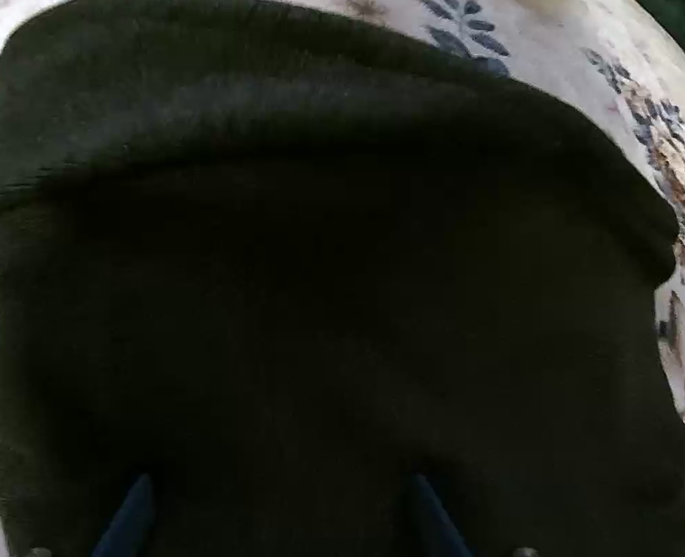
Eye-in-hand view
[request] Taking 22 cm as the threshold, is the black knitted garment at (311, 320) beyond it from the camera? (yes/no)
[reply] No.
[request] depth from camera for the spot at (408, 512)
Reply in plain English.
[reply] As far as I can tell, the spot at (408, 512) is 11.9 cm from the camera.
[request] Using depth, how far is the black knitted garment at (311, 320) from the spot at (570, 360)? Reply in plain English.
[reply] The estimated distance from the spot at (570, 360) to the black knitted garment at (311, 320) is 10.9 cm.
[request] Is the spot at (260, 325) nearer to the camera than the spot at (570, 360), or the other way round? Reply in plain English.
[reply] Between the spot at (260, 325) and the spot at (570, 360), the nearer to the camera turns out to be the spot at (260, 325).
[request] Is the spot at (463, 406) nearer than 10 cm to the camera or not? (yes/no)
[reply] No.
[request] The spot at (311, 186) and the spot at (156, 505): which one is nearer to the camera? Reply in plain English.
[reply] Out of the spot at (311, 186) and the spot at (156, 505), closest to the camera is the spot at (156, 505).
